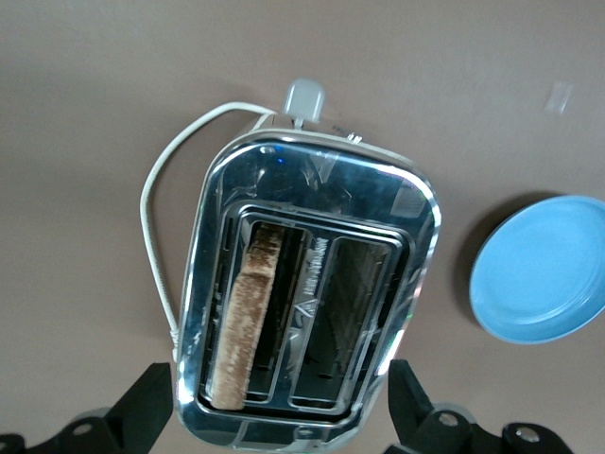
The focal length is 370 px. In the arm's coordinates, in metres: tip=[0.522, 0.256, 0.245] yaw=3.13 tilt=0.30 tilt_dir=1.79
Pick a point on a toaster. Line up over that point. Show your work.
Toaster: at (316, 229)
Going straight down, the gripper lands at: (280, 281)
Error right in the picture ≈ 0.023 m
Error up in the picture ≈ 0.037 m
Picture right, in the arm's axes = (cos(yaw), sin(yaw)) = (cos(3.13), sin(3.13)) = (-1.000, 0.012)
Picture up, in the arm's axes = (-sin(yaw), cos(yaw)) = (-0.012, -1.000)
Move = error right * picture right + error up * picture up = 0.023 * (-1.000, 0.012) + 0.037 * (-0.012, -1.000) = (-0.023, -0.037) m
Target = tip + move = (0.522, 0.256) + (-0.023, -0.037) = (0.499, 0.219) m
Length of the move = sqrt((-0.023)^2 + (-0.037)^2) = 0.044 m
Lined up already (within 0.02 m)? 0.044 >= 0.02, so no
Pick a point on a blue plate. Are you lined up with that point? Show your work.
Blue plate: at (539, 270)
Going straight down, the gripper lands at: (280, 281)
Error right in the picture ≈ 0.320 m
Error up in the picture ≈ -0.100 m (measured in the arm's xy plane; from this camera angle, the point appears above the landing spot)
Picture right, in the arm's axes = (cos(yaw), sin(yaw)) = (cos(3.13), sin(3.13)) = (-1.000, 0.012)
Picture up, in the arm's axes = (-sin(yaw), cos(yaw)) = (-0.012, -1.000)
Move = error right * picture right + error up * picture up = 0.320 * (-1.000, 0.012) + (-0.100) * (-0.012, -1.000) = (-0.319, 0.104) m
Target = tip + move = (0.522, 0.256) + (-0.319, 0.104) = (0.203, 0.360) m
Length of the move = sqrt((-0.319)^2 + 0.104^2) = 0.336 m
Lined up (within 0.02 m)? 0.336 >= 0.02, so no
